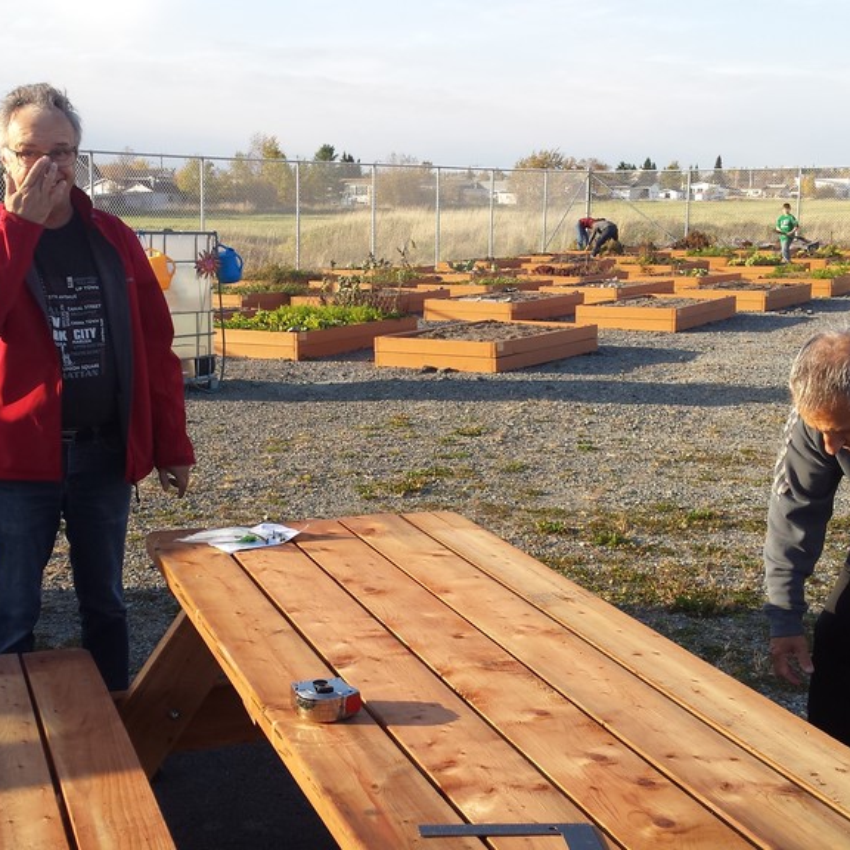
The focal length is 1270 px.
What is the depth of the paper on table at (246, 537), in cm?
370.9
